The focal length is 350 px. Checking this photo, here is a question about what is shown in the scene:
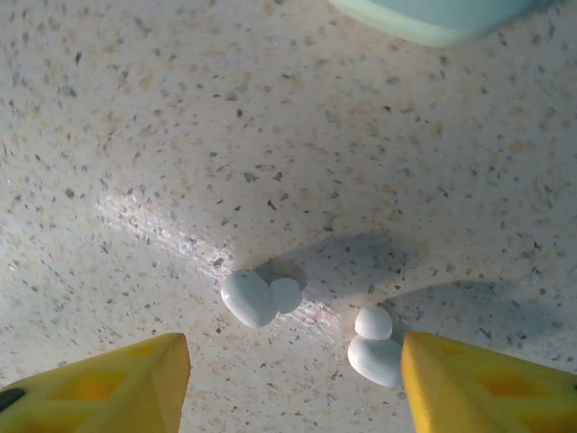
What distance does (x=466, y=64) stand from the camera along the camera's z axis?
0.336 ft

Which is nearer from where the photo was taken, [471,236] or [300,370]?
[471,236]

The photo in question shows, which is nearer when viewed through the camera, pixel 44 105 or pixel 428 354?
pixel 428 354

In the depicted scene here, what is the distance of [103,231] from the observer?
0.134 metres

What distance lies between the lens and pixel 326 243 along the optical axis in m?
0.121

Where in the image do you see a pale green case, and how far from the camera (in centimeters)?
(433, 18), 7.9 centimeters

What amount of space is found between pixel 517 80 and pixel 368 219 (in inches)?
2.32

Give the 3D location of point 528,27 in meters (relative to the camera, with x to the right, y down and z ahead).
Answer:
(0.067, -0.054, 0.098)

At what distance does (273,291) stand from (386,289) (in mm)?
39

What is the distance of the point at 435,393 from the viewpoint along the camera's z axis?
73mm

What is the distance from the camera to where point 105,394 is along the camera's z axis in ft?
0.234

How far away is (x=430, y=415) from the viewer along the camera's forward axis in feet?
0.250

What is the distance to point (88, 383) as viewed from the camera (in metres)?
0.071

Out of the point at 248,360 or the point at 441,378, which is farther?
the point at 248,360

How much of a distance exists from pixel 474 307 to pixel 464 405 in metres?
0.066

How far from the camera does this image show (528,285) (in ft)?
0.376

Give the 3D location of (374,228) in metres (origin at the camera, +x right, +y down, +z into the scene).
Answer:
(0.028, 0.003, 0.118)

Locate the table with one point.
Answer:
[135,135]

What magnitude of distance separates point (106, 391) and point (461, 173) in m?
0.110
